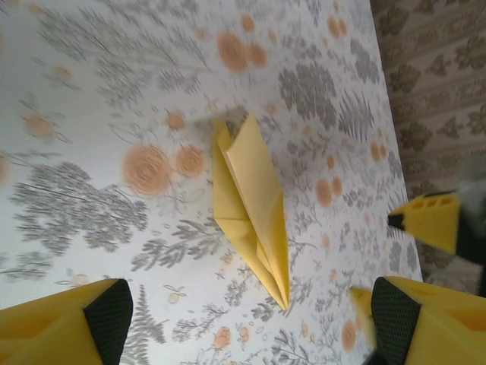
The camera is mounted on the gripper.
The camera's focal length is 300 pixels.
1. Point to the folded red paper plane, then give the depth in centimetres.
I don't see the folded red paper plane anywhere in the frame.
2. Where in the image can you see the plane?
(250, 201)
